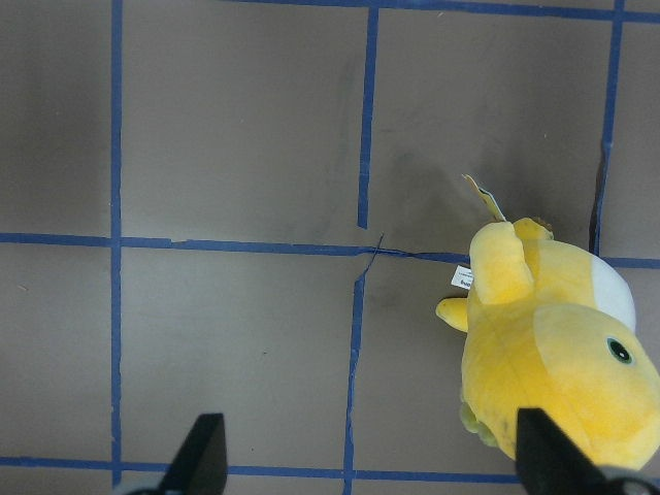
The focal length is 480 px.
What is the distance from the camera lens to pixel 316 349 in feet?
1.583

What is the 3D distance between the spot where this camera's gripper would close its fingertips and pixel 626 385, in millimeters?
186

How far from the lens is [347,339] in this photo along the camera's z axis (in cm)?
48.2

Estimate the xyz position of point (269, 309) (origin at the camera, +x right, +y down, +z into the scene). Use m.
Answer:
(-0.062, 0.061, 0.478)

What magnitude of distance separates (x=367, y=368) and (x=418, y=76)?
11.45 inches

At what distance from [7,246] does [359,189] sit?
0.351 meters

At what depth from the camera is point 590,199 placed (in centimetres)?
47.1

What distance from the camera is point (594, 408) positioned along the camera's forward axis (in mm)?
264

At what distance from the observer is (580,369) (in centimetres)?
27.3

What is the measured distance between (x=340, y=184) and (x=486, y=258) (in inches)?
6.76

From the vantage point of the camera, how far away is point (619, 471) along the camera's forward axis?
0.251m

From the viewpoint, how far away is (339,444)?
1.616 feet

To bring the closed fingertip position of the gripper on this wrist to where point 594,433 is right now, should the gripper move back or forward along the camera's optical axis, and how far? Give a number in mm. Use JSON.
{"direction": "forward", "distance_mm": 102}

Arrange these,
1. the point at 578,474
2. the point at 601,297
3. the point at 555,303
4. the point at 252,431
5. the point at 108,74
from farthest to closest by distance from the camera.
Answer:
1. the point at 252,431
2. the point at 108,74
3. the point at 601,297
4. the point at 555,303
5. the point at 578,474

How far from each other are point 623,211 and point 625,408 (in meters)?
0.275

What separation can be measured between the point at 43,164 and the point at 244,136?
197 millimetres

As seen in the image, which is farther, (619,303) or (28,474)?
(28,474)

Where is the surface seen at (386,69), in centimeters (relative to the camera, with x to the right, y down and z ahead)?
(5.2, -17.1, 45.6)

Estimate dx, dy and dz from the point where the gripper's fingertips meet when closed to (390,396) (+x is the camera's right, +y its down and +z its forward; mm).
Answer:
(48, 92, 328)

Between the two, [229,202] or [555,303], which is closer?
[555,303]

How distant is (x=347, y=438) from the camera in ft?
1.615

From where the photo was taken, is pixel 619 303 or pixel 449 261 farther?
pixel 449 261

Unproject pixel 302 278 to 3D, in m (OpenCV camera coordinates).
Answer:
(-0.028, 0.030, 0.475)

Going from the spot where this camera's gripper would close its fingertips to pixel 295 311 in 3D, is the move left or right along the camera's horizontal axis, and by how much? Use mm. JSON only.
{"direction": "left", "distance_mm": 48}

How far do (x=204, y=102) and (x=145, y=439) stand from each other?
0.345 m

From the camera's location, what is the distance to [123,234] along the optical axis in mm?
470

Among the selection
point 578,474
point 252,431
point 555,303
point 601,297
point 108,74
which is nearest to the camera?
point 578,474
